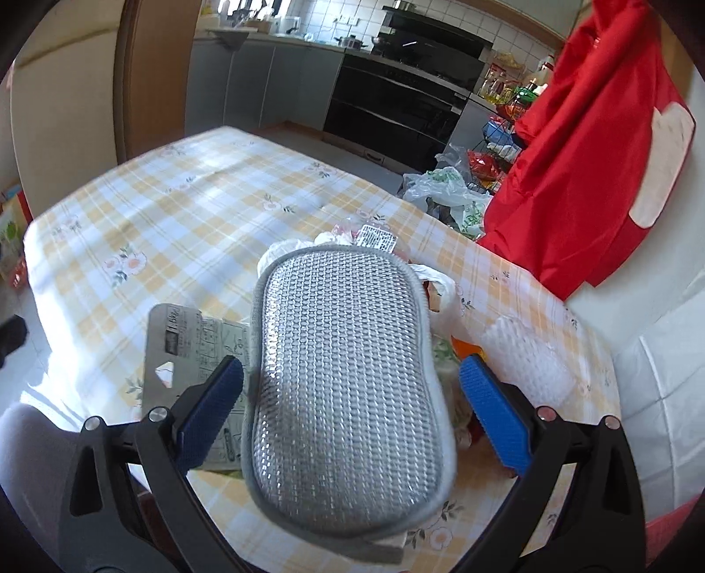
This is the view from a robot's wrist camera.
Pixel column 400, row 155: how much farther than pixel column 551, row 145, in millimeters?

1450 mm

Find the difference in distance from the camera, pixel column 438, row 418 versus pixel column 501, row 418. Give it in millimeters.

27 mm

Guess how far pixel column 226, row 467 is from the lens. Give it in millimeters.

115 mm

